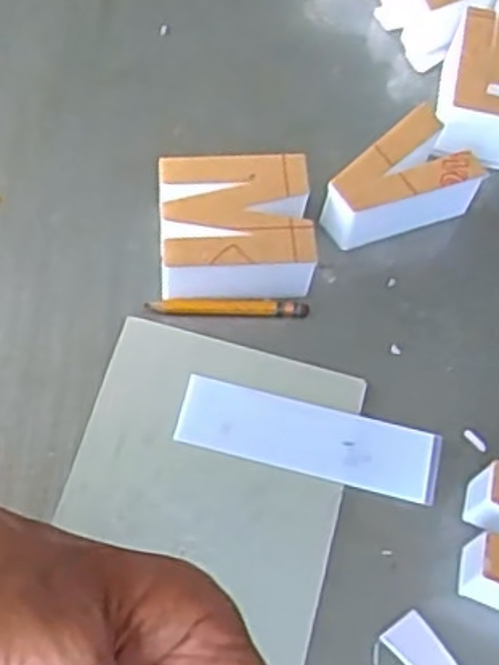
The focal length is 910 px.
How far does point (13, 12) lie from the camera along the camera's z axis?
2.013 feet

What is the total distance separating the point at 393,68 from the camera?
0.613 metres

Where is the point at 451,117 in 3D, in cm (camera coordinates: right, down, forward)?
(11.8, -12.6, 54.3)

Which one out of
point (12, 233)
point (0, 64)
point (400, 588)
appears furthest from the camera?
point (0, 64)

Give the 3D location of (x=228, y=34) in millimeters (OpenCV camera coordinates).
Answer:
(-14, -202, 613)

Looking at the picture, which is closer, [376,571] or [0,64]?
[376,571]

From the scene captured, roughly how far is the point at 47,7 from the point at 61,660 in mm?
510

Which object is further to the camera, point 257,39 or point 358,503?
point 257,39

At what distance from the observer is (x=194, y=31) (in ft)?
2.004

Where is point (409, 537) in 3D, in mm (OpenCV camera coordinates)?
(81, 104, 470)

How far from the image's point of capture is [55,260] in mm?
526

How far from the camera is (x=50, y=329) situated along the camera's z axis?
50.7 centimetres

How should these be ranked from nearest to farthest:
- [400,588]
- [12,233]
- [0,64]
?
[400,588]
[12,233]
[0,64]

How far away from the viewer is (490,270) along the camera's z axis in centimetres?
55.7

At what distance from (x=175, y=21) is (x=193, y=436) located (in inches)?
11.67

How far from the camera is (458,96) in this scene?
0.543 meters

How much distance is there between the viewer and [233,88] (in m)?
0.596

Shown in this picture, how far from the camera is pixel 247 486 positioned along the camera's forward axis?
0.473m

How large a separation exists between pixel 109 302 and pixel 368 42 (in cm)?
27.6

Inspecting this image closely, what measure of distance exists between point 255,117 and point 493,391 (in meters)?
0.227

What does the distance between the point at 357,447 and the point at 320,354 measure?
57mm

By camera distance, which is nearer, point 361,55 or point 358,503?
point 358,503

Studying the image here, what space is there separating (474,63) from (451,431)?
0.763 ft
